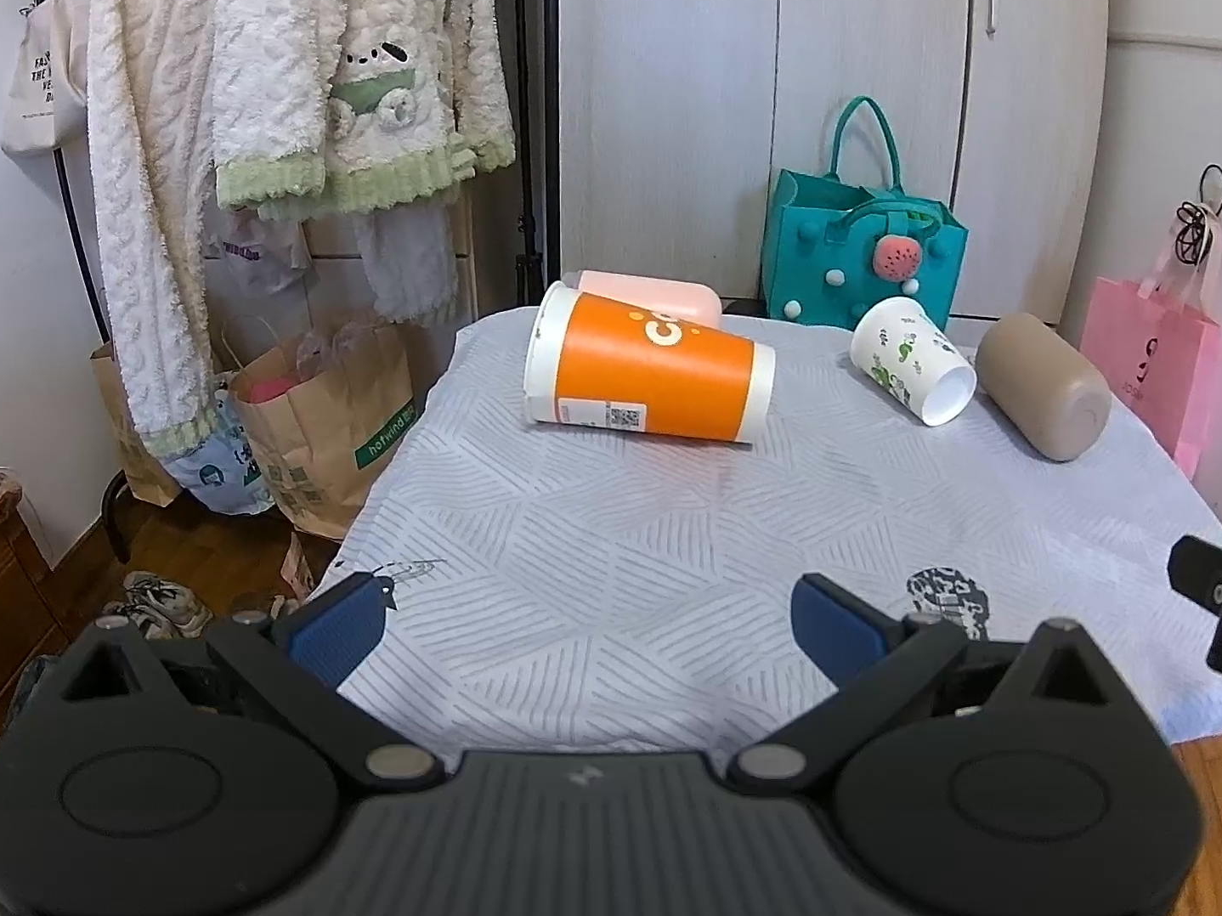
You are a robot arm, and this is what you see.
To reach the white patterned paper cup seen at (902, 348) starting at the orange paper cup seen at (604, 364), which would be the wrong way to move in the image, left or right?
left
Would the white patterned paper cup seen at (902, 348) be cut away before the middle if you cropped the photo bit by bit from its right side?
yes
